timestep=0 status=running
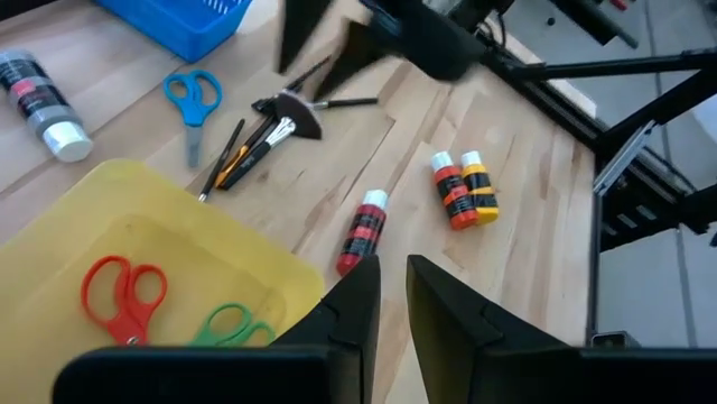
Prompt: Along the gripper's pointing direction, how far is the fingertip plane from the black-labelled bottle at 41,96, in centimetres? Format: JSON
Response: {"estimate_cm": 20.5}

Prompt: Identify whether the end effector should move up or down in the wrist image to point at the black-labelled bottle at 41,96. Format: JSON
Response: {"estimate": "up"}

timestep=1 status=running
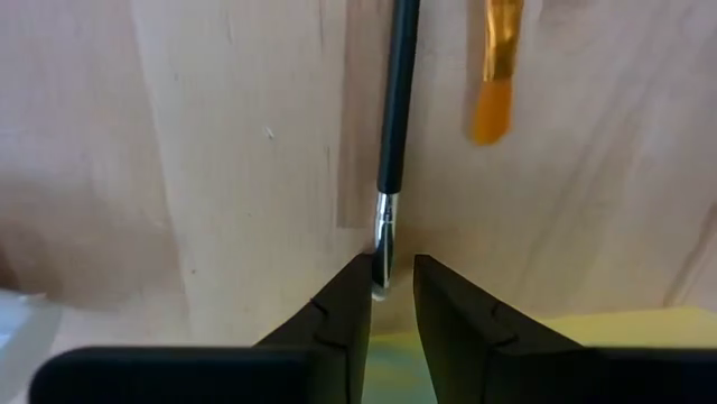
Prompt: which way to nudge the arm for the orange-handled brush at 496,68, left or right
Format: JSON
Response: {"estimate": "right"}

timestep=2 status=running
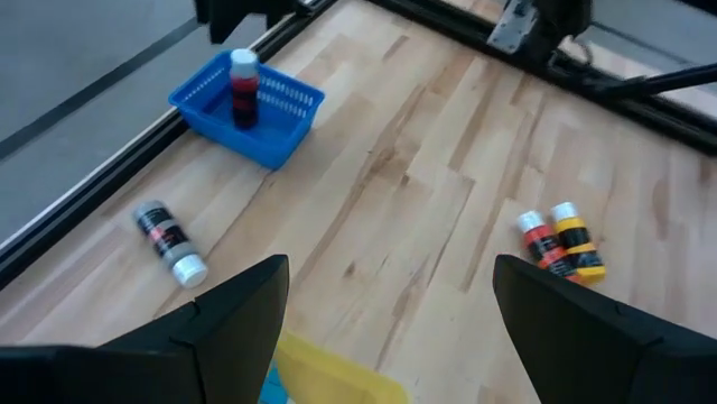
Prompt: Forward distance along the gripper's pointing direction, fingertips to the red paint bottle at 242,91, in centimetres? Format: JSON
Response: {"estimate_cm": 35.2}

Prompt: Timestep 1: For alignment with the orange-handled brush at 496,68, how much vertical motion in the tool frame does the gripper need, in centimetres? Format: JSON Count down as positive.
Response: {"down_cm": -5.7}

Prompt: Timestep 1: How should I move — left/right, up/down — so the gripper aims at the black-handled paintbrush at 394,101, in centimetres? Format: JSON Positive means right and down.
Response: {"right_cm": -0.2, "down_cm": -4.9}

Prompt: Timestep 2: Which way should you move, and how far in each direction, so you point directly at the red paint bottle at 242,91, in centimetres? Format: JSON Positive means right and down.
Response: {"right_cm": -15.3, "down_cm": -3.6}

